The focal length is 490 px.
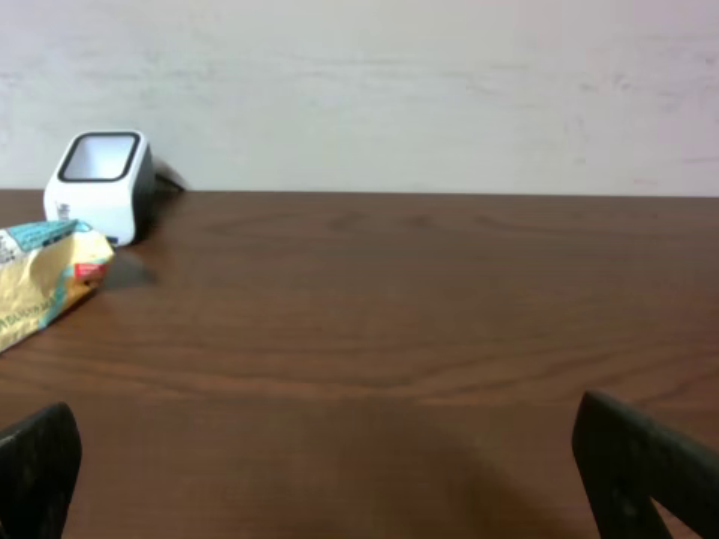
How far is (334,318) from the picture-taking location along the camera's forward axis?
0.389 metres

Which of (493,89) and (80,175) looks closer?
(80,175)

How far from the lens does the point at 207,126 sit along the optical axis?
1.827 ft

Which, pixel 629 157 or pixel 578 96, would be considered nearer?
pixel 578 96

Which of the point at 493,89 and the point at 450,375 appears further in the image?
the point at 493,89

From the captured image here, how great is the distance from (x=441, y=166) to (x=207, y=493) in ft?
1.493

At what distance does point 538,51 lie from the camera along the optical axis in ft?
1.744

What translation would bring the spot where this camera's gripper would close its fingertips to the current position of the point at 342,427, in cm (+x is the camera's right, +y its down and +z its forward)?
(-0.3, 6.2, 20.3)

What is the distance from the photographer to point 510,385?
335 mm

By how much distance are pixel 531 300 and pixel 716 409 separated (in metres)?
0.142

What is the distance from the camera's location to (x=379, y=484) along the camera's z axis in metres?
0.266

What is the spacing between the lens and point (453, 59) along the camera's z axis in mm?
531

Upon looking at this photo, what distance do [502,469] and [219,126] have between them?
1.523 ft

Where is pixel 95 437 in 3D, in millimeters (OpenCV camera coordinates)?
(-160, 102, 280)

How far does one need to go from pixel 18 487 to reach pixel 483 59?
56.2 cm

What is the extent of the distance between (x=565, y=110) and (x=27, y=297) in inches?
22.24

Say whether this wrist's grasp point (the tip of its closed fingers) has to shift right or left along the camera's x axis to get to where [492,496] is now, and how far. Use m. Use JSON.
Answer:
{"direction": "right", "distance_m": 0.078}

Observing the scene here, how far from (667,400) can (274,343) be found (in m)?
0.266

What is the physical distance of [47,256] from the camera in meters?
0.346

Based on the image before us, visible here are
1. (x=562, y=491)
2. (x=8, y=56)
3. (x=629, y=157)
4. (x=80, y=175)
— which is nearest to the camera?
(x=562, y=491)

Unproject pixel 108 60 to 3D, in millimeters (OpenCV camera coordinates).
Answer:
(-279, -233, 514)

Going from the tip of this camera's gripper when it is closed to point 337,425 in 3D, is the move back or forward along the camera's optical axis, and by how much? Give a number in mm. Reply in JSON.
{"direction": "forward", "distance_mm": 204}

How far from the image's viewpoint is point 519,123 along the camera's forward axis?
571mm

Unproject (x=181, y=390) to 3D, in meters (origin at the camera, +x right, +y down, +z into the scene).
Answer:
(-0.119, 0.081, 0.317)

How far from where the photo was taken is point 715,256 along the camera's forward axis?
0.500 m

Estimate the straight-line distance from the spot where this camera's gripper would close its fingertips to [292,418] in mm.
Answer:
218

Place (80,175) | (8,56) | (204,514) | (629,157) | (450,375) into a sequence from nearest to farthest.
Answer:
(204,514), (450,375), (80,175), (8,56), (629,157)
